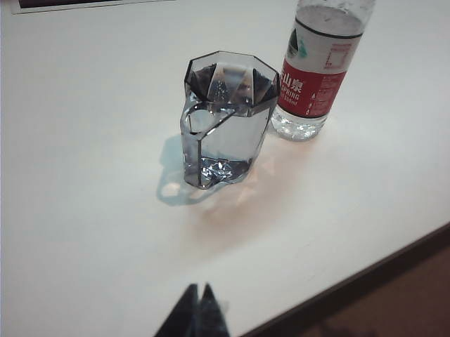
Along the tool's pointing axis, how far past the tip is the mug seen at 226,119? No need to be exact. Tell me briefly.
Still 17 centimeters.

